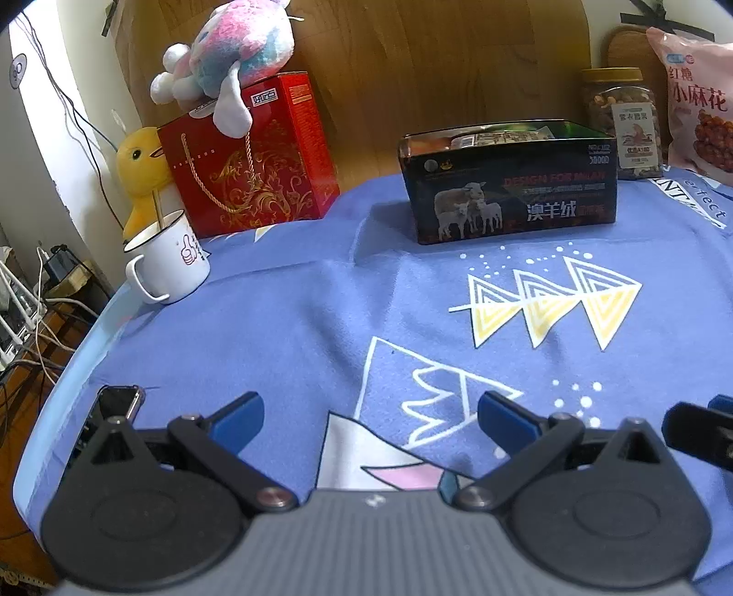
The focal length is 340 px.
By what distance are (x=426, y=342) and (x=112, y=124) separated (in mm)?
727

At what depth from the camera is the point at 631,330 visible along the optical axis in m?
0.172

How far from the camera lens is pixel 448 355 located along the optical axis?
0.200 metres

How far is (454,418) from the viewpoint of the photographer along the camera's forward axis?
0.548ft

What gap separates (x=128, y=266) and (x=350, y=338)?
0.256m

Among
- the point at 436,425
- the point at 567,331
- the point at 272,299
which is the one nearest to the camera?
the point at 436,425

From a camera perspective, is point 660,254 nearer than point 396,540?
No

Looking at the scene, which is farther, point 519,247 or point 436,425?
point 519,247

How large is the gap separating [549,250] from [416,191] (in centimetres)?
12.1

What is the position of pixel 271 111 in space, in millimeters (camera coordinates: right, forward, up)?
(-121, 333, 237)

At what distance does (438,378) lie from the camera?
0.619 feet

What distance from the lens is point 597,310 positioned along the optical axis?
0.192m

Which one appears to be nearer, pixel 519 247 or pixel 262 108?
pixel 519 247

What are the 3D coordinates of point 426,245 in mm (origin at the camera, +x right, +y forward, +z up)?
(46, 298, 62)

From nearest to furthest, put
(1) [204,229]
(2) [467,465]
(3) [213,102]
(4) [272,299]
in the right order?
(2) [467,465] → (4) [272,299] → (3) [213,102] → (1) [204,229]

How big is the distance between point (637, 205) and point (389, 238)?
0.277m

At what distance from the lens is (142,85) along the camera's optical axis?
1.297 ft

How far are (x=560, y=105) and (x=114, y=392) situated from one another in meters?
0.648

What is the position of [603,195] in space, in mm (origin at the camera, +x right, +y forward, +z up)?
(208, 246, 109)

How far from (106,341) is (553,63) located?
705 millimetres

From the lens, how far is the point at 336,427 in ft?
0.592

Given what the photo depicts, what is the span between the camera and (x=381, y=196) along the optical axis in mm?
401

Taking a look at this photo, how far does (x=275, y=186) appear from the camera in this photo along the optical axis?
0.397 metres
